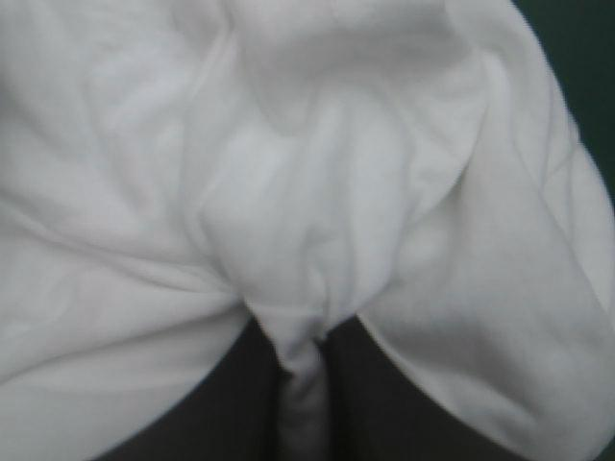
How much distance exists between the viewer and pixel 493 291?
123 millimetres

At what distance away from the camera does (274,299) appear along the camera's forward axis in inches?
4.40

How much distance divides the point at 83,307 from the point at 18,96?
5.5cm

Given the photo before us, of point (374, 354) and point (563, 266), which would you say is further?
point (563, 266)

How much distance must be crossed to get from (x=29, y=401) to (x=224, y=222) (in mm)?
65

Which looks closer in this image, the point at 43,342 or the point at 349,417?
the point at 349,417

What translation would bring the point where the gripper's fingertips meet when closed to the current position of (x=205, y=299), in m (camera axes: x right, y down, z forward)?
(-0.026, -0.008, 0.000)

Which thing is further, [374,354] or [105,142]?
[105,142]

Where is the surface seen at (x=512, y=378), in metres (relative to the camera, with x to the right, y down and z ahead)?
(0.054, 0.044, 0.123)

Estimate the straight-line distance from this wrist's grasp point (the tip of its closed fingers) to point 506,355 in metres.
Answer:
0.051

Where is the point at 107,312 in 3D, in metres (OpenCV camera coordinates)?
(-0.049, 0.026, 0.119)

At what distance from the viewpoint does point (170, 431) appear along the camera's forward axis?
0.065 metres

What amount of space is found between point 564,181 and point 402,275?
5.5cm

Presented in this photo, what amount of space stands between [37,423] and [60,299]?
3.0 centimetres

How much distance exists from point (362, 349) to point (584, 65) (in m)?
0.117

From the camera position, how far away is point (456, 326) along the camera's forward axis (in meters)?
0.120

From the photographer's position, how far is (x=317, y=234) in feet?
0.379

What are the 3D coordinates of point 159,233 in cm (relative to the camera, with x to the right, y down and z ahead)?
(-3.6, 0.7, 11.8)

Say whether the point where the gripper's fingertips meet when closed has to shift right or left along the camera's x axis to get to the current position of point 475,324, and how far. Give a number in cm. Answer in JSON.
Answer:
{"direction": "right", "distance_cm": 4.2}

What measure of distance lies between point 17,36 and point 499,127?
125 millimetres

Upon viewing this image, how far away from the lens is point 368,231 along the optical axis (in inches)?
4.58

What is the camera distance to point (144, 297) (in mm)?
119

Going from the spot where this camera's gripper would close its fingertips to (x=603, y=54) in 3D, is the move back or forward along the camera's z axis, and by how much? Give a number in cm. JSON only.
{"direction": "forward", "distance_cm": 2.8}

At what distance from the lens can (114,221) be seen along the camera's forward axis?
0.118 metres

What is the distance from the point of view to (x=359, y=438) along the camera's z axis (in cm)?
6.4
